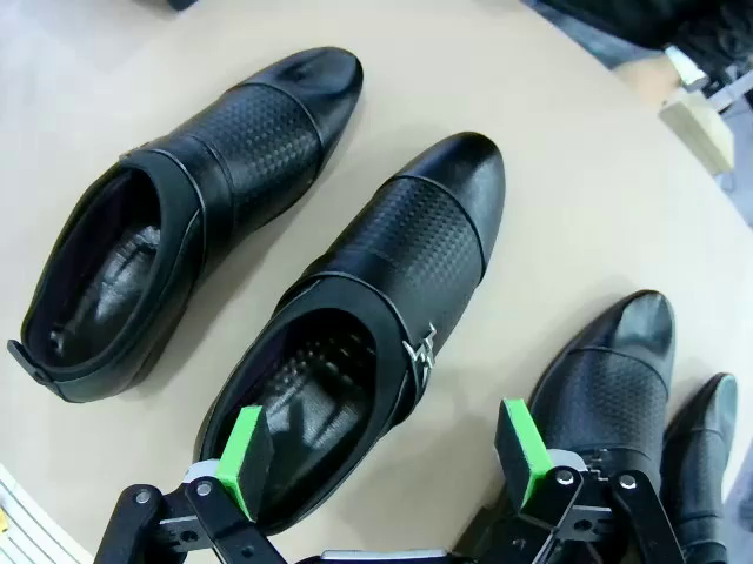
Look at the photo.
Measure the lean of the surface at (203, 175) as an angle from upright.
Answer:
About 41°.
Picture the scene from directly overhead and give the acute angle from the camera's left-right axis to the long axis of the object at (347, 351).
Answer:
About 54°.
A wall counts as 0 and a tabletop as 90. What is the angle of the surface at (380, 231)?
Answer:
About 48°.
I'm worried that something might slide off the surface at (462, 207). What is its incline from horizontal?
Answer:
About 23°.
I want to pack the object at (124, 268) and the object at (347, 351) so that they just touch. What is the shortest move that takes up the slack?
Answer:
About 3.8 cm.
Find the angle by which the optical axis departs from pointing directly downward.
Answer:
About 13°.
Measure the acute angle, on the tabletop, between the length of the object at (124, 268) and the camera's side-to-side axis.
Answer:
About 53°.
